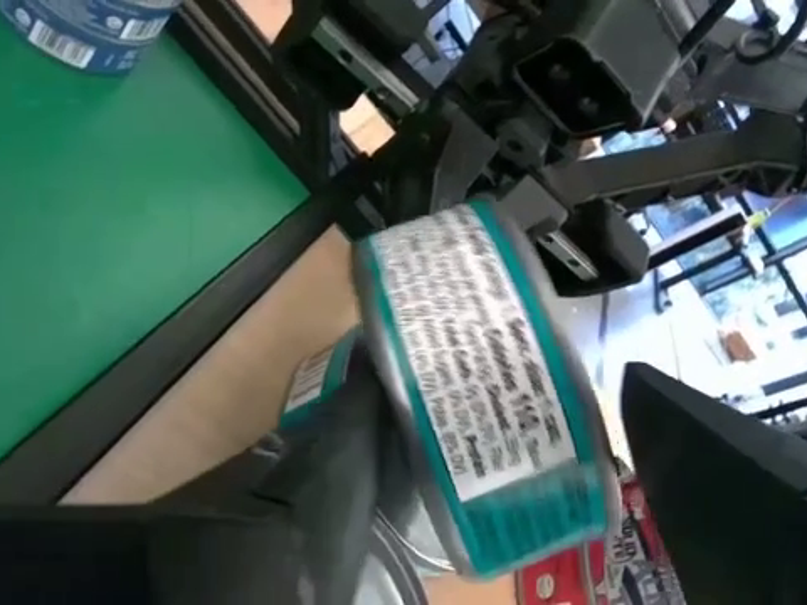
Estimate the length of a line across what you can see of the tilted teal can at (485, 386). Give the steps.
True span ≈ 3.2 cm
Endpoints: (400, 417), (576, 355)
Apparent span = sqrt((576 - 400)^2 + (417 - 355)^2) = 187 px
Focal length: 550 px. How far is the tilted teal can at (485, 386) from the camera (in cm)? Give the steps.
Distance = focal length * true span / apparent span = 550 * 3.2 / 187 = 9.4 cm
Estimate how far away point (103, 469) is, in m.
0.129
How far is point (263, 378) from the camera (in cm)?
17.4
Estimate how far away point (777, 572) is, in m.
0.063
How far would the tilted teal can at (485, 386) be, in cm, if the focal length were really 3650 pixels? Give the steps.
Distance = focal length * true span / apparent span = 3650 * 3.2 / 187 = 62.5 cm
